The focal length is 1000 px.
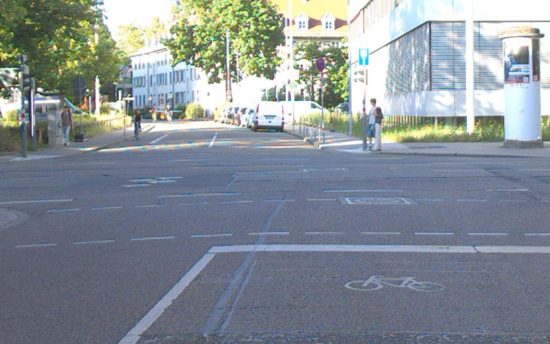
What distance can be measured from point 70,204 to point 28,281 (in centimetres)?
794

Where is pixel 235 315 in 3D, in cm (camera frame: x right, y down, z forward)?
(-29, 103, 776)

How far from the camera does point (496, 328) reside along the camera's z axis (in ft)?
23.7

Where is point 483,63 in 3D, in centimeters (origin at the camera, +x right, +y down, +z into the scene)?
(978, -486, 4637)

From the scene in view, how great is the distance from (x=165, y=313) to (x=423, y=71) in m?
41.8

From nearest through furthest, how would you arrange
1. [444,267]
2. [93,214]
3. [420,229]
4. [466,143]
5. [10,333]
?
[10,333]
[444,267]
[420,229]
[93,214]
[466,143]

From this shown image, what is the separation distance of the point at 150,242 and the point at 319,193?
5.96m

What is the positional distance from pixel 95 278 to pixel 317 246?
8.67 feet

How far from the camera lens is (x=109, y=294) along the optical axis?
29.4ft

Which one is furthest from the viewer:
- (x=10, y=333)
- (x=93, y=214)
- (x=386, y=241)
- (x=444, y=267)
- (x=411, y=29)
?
(x=411, y=29)

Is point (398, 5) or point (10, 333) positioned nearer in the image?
point (10, 333)

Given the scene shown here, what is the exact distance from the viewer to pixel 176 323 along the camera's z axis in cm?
764

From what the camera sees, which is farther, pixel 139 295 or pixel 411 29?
pixel 411 29

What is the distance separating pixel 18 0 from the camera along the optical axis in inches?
1554

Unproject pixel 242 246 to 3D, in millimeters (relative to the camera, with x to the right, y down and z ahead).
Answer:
(-352, 795, 11610)

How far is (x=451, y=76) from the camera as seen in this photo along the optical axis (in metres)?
46.4

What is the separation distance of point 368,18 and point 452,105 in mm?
30750

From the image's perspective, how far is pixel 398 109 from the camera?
57.9 meters

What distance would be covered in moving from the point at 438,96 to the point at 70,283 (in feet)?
125

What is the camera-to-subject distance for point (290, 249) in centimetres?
1123

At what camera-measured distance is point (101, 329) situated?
7570 millimetres

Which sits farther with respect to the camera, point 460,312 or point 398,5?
point 398,5

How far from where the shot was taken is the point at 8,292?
9.40 metres
